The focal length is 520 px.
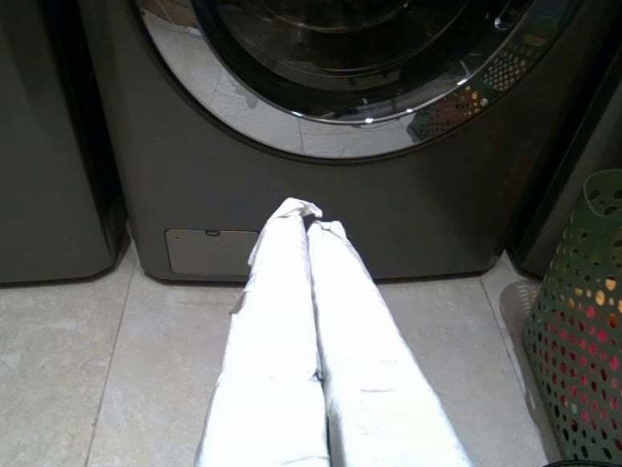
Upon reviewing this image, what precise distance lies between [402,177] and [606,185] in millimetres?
277

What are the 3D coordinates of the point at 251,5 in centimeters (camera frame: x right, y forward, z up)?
(-7.0, 60.9, 26.3)

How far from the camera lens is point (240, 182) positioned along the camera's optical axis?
2.541ft

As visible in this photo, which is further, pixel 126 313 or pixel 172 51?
pixel 126 313

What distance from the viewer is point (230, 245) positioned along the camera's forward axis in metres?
0.864

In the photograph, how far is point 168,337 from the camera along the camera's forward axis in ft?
2.818

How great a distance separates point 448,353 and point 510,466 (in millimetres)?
197

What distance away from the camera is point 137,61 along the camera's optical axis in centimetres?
63.1

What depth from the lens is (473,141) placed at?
0.780 m

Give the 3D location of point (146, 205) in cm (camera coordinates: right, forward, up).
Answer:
(-25.9, 79.8, 4.4)

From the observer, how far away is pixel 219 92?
0.661 m

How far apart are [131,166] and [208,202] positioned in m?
0.127

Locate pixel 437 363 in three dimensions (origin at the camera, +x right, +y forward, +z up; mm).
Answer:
(206, 871, -214)

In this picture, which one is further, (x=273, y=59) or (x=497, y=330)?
(x=497, y=330)

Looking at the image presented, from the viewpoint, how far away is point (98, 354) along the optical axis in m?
0.823

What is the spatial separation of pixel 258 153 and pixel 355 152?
13.8 centimetres

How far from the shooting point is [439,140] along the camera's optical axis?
2.513 feet

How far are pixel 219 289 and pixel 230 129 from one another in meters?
0.347

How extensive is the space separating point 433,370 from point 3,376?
699mm

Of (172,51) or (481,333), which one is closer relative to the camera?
(172,51)

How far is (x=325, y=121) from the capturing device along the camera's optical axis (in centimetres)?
71.0
